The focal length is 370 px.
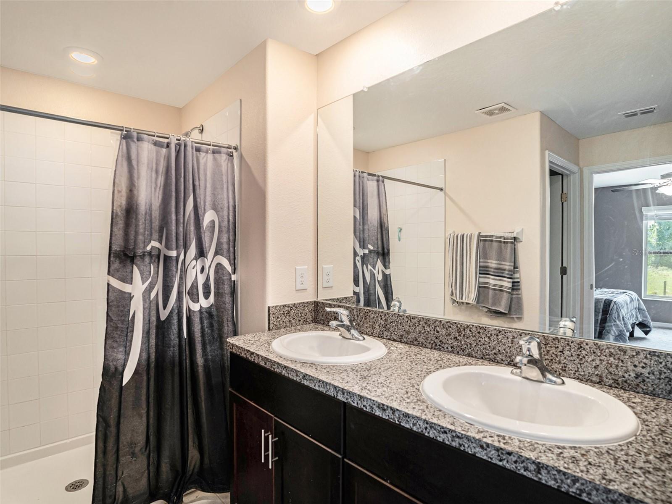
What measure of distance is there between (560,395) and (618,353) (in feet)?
0.72

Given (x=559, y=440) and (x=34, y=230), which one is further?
(x=34, y=230)

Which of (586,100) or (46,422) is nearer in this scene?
(586,100)

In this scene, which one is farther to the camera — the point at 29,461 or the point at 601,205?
the point at 29,461

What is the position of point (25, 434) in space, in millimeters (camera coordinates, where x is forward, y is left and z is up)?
(2262, 1886, -1111)

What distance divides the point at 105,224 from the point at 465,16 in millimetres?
2423

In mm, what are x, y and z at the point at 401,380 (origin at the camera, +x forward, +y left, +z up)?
(1156, -202, -400)

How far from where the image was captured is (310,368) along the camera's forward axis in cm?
129

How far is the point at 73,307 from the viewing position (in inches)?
95.8

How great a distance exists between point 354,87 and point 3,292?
7.66ft

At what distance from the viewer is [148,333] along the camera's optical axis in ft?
5.60

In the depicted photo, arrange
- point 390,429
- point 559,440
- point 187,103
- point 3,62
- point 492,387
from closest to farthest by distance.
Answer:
1. point 559,440
2. point 390,429
3. point 492,387
4. point 3,62
5. point 187,103

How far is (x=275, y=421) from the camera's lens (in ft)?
4.62

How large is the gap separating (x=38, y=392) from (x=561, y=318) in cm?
288

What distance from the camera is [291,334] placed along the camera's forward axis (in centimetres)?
173

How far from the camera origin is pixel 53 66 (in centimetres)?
212

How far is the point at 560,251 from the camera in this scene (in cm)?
124

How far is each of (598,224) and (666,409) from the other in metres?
0.53

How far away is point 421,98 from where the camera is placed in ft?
5.34

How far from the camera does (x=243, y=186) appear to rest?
204 cm

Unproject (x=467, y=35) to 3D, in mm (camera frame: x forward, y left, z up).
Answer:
(1421, -503, 826)

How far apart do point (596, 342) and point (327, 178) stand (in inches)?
55.0

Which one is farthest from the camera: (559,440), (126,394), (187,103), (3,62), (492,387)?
(187,103)
